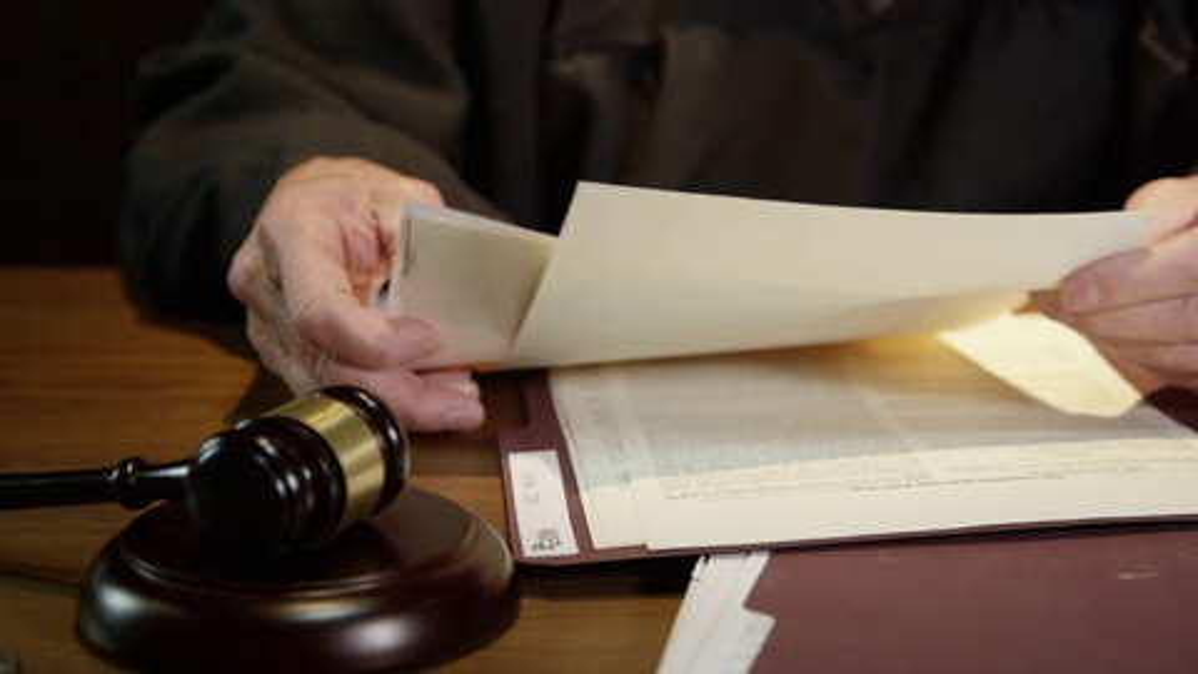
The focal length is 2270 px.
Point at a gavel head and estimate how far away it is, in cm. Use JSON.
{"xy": [298, 473], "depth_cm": 69.5}
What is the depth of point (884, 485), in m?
0.82
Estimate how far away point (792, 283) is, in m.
0.90
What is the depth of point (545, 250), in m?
0.90
